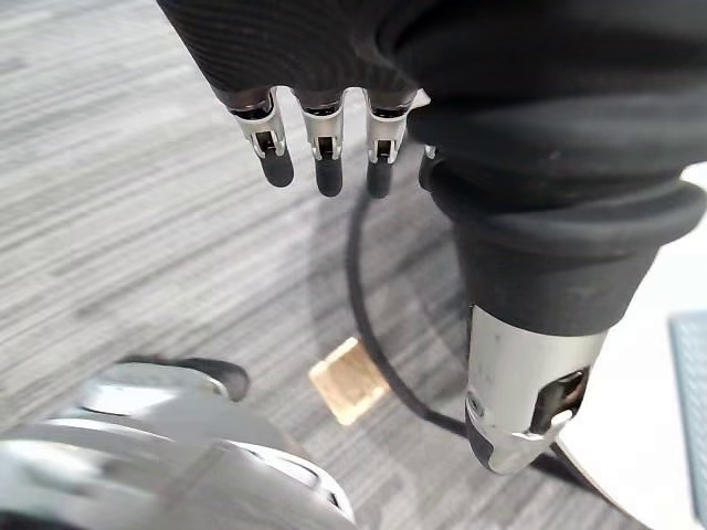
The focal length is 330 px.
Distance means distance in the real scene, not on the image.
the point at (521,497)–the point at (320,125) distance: 76.4 cm
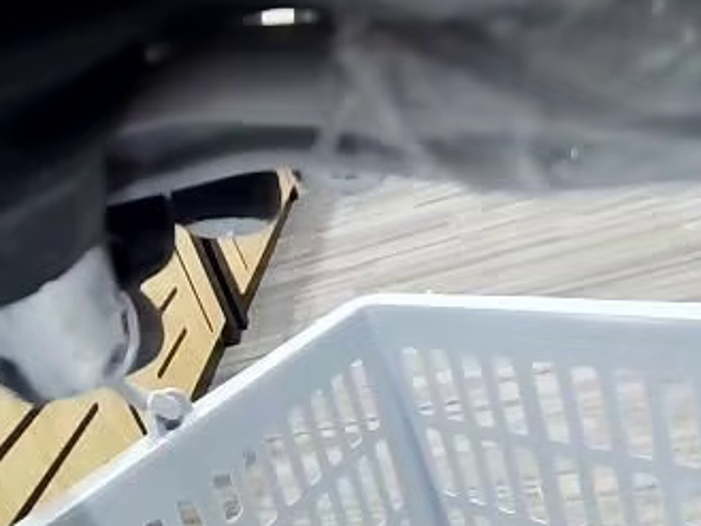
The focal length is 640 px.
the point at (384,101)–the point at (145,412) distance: 20.2 cm
